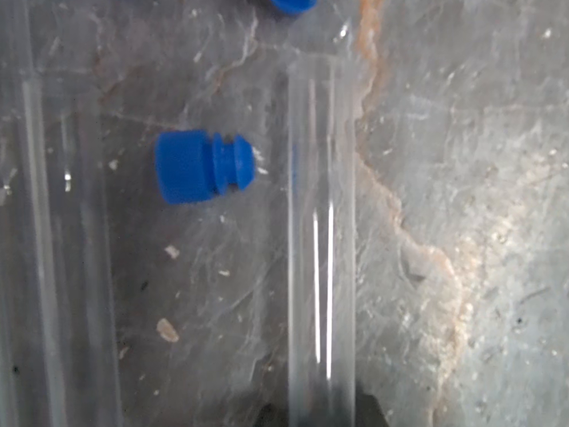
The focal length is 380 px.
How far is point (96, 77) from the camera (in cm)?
9.6
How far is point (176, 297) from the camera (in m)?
0.097
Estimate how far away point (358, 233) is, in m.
0.096
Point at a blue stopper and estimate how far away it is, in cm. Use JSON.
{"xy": [202, 165], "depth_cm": 8.4}
